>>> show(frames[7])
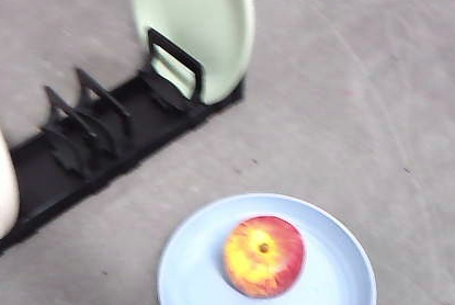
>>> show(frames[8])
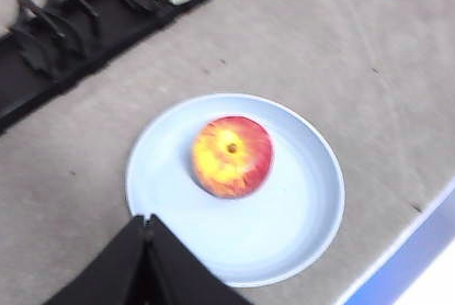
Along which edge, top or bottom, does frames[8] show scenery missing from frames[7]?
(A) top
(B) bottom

B

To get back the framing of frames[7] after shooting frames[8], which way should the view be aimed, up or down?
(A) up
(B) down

A

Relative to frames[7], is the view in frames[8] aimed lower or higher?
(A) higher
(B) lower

B

